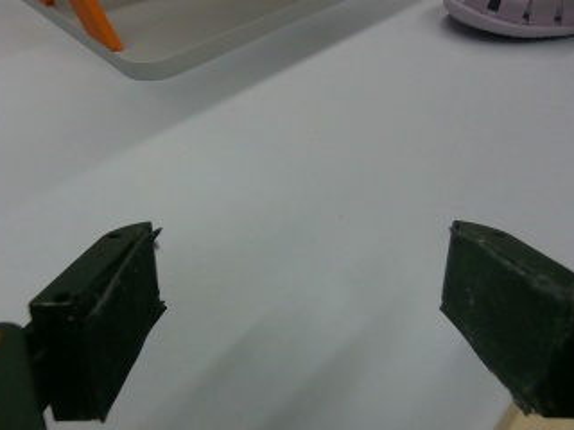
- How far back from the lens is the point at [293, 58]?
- 0.261 metres or so.
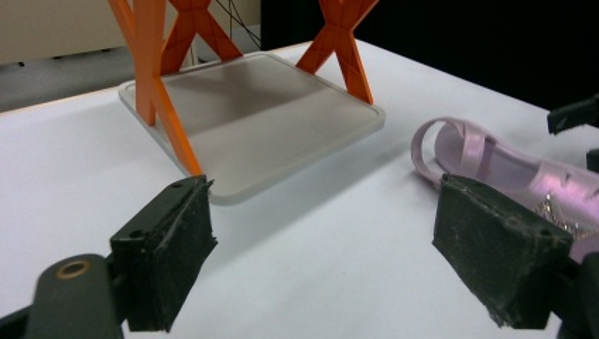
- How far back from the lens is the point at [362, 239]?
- 0.244 metres or so.
